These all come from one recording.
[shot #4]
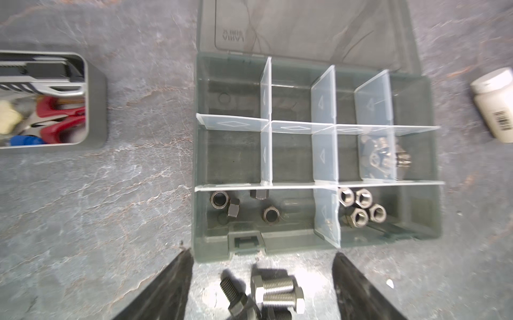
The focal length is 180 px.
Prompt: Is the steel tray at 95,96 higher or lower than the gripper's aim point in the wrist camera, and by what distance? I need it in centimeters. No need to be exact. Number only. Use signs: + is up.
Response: 6

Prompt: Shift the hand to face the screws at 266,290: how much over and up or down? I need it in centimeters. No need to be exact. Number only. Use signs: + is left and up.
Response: [-1, -13]

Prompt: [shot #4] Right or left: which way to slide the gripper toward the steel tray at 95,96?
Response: left

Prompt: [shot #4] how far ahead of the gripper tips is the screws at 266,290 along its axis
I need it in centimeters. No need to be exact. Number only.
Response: 6

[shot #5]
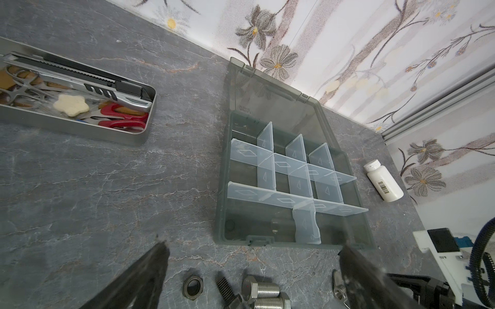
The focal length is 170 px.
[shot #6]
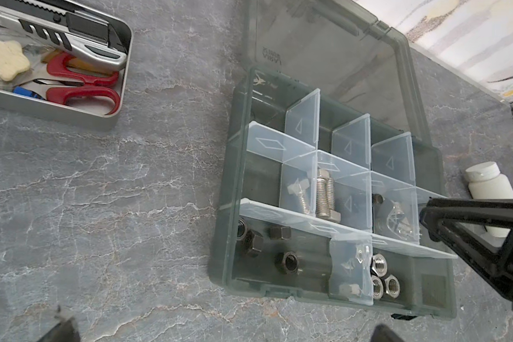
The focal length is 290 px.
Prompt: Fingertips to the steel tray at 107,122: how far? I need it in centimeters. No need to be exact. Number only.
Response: 18

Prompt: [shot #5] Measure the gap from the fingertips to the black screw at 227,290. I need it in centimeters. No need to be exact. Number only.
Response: 15

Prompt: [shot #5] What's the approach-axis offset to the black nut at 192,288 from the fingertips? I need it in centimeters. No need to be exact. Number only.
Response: 5

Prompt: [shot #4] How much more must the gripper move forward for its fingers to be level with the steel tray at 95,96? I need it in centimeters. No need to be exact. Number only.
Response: 13

